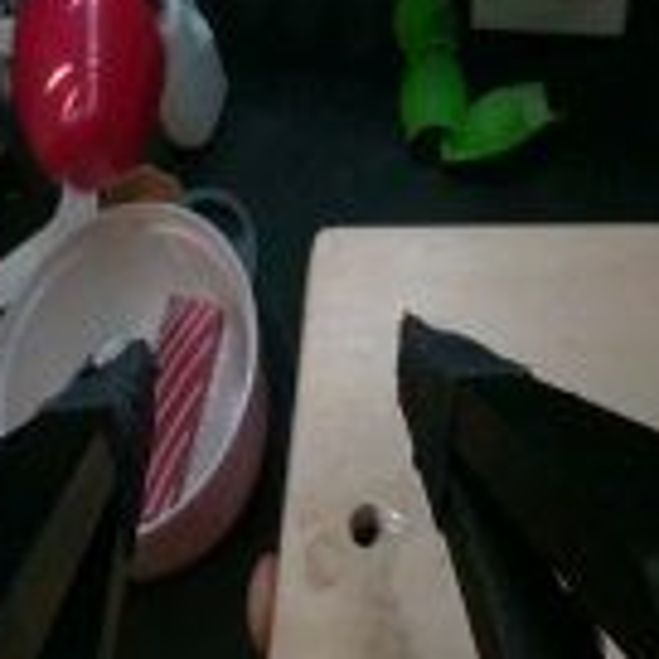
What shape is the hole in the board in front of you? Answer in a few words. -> Roughly round
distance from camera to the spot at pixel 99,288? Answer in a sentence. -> Relative to the camera, the spot at pixel 99,288 sits at a depth of 0.337 metres.
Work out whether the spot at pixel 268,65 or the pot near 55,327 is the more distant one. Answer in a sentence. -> Ranking the spot at pixel 268,65 and the pot near 55,327 by depth, the farther comes out as the spot at pixel 268,65.
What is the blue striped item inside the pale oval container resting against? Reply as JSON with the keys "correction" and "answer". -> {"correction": "The striped item is red or pink and white, not blue.", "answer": "the inside of the container"}
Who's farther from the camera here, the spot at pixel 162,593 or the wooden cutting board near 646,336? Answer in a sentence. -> Between the spot at pixel 162,593 and the wooden cutting board near 646,336, the object deeper in the scene is the spot at pixel 162,593.
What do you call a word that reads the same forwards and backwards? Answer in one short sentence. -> It is called a palindrome.
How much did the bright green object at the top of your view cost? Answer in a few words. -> Can't tell from the photo
